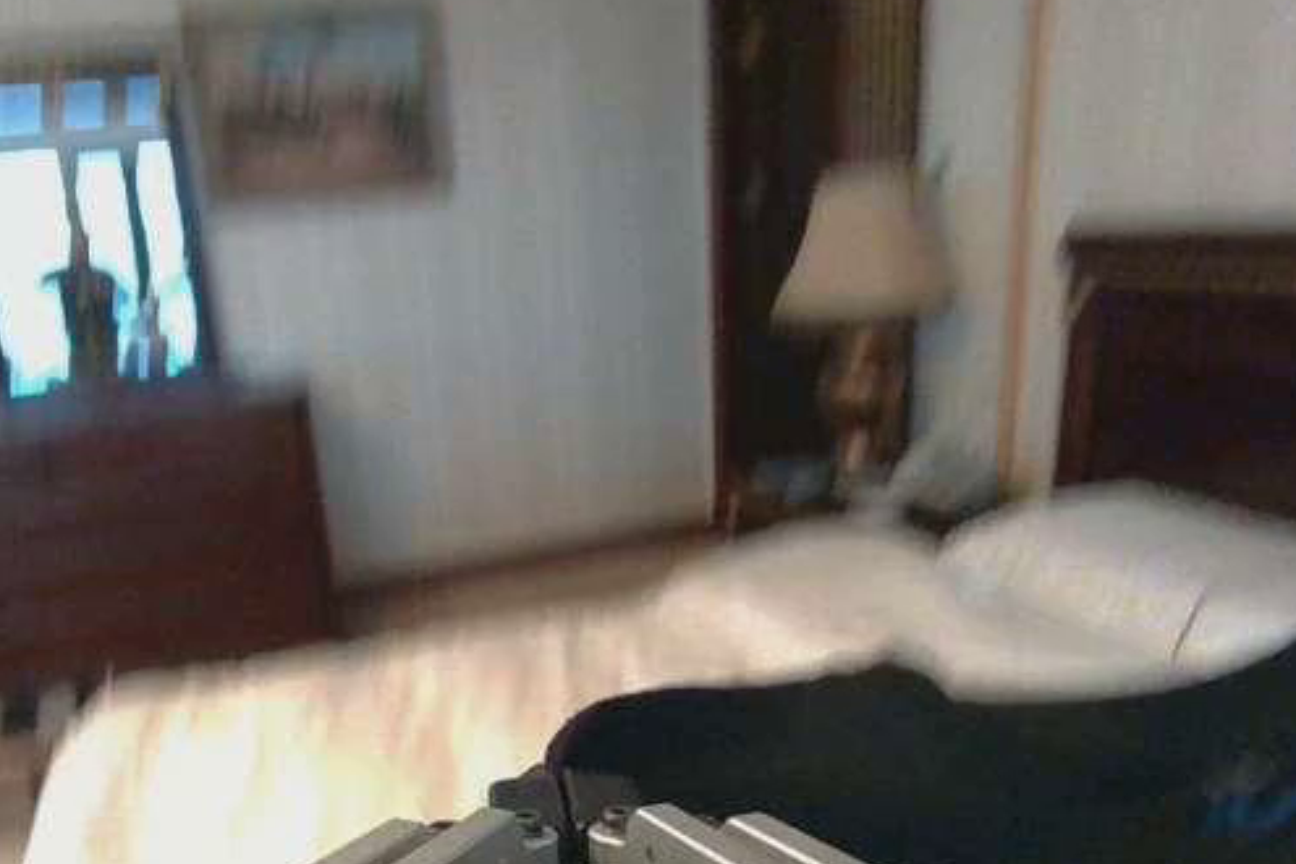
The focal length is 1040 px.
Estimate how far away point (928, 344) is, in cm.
273.7
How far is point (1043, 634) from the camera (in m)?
1.73
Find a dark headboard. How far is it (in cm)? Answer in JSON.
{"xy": [1203, 328], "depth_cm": 193.0}
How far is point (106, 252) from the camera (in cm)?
324.2
